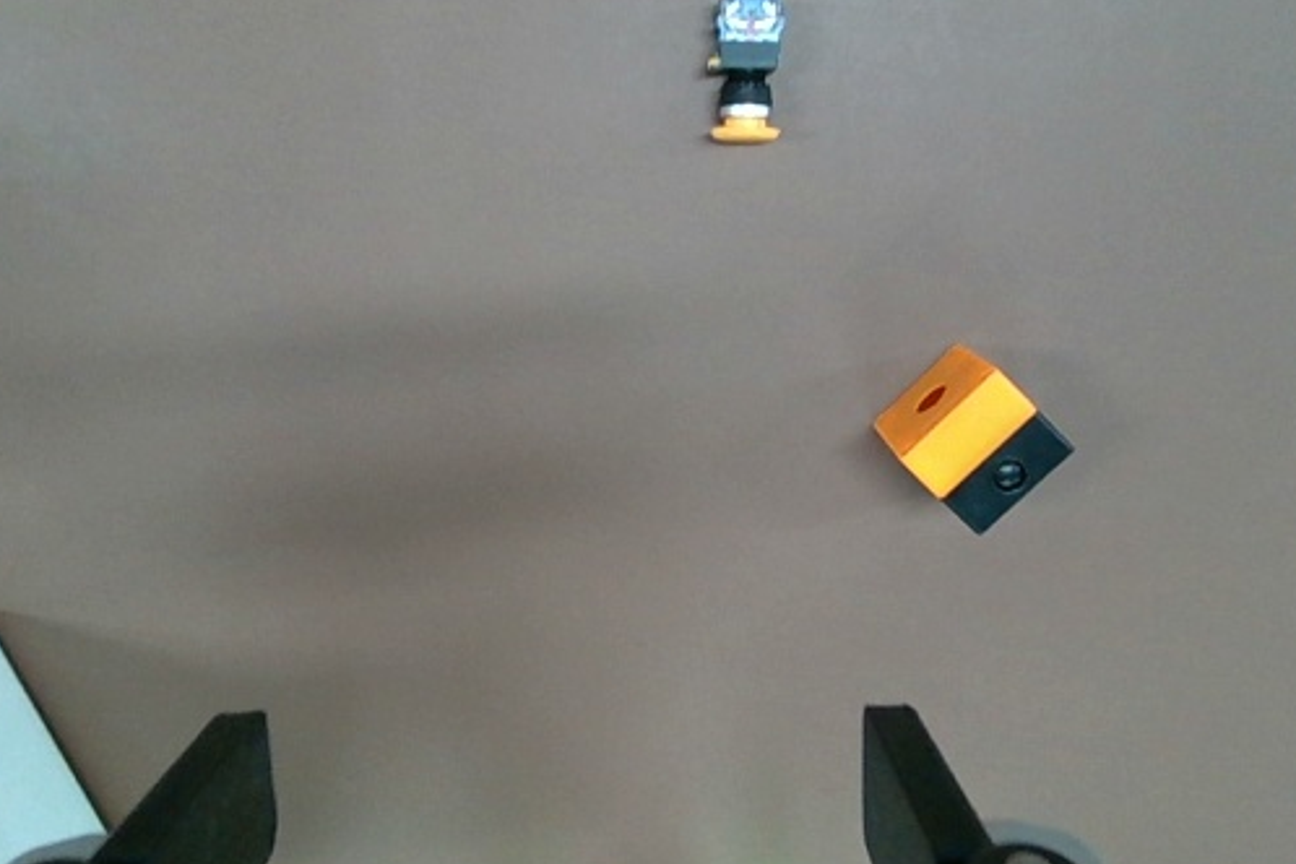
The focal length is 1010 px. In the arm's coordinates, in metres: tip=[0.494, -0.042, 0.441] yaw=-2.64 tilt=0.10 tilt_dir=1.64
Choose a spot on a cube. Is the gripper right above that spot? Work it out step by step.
Cube: pixel (972, 435)
Where the gripper would land: (638, 305)
Error right in the picture ≈ 0.181 m
Error up in the picture ≈ -0.061 m
Picture right, in the arm's axes = (cos(yaw), sin(yaw)) = (cos(-2.64), sin(-2.64)) = (-0.877, -0.481)
Picture up, in the arm's axes = (-sin(yaw), cos(yaw)) = (0.481, -0.877)
Move = error right × picture right + error up × picture up = 0.181 × (-0.877, -0.481) + (-0.061) × (0.481, -0.877) = (-0.188, -0.034) m
Goal = tip + move = (0.494, -0.042) + (-0.188, -0.034) = (0.306, -0.076) m
Distance to move = √((-0.188)² + (-0.034)²) = 0.191 m
Lined up (within 0.02 m)? 0.191 ≥ 0.02, so no
